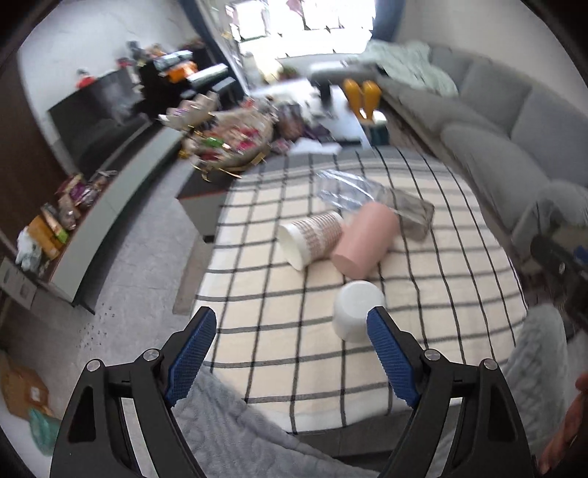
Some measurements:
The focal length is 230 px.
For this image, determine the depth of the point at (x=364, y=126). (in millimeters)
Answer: 1270mm
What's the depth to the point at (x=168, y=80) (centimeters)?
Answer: 157.0cm
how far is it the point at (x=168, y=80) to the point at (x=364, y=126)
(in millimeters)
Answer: 2006mm
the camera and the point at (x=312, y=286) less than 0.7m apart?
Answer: Yes
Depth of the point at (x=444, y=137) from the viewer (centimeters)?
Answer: 88.3cm
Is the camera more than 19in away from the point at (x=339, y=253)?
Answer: No
